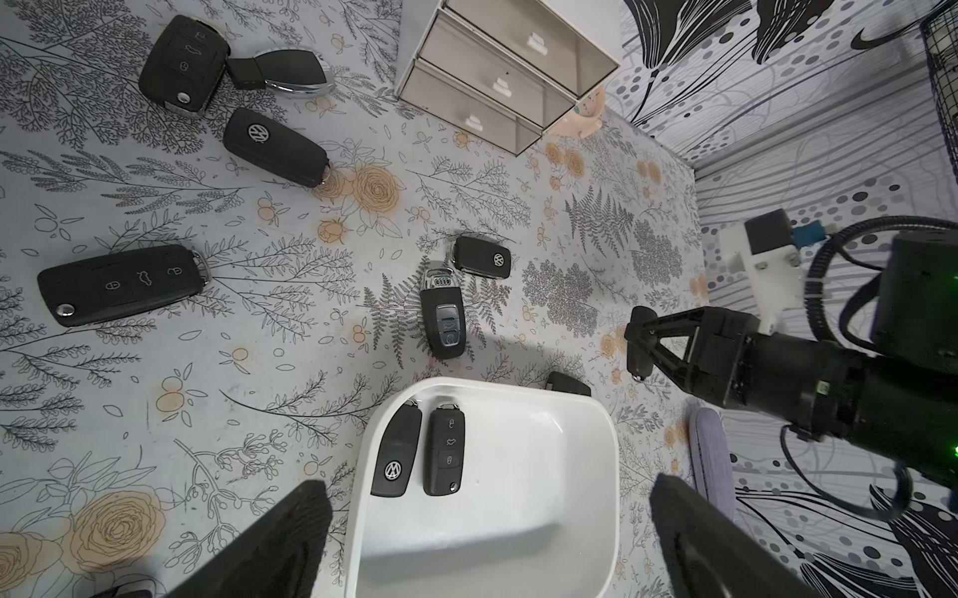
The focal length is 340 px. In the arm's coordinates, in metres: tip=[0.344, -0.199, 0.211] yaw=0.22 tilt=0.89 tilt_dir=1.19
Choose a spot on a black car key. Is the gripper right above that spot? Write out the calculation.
Black car key: pixel (118, 285)
Spot straight below the gripper: (334, 423)
Error right in the picture ≈ -0.126 m
Error up in the picture ≈ 0.078 m
Picture right, in the arm's axes = (cos(yaw), sin(yaw)) = (cos(0.22), sin(0.22)) = (0.976, 0.218)
Picture up, in the arm's axes = (-sin(yaw), cos(yaw)) = (-0.218, 0.976)
Move = error right * picture right + error up * picture up = -0.126 * (0.976, 0.218) + 0.078 * (-0.218, 0.976) = (-0.140, 0.049) m
Goal = tip + move = (0.344, -0.199) + (-0.140, 0.049) = (0.204, -0.150) m
Distance to move = sqrt((-0.140)^2 + 0.049^2) = 0.148 m
Lined up (within 0.02 m)? 0.148 >= 0.02, so no
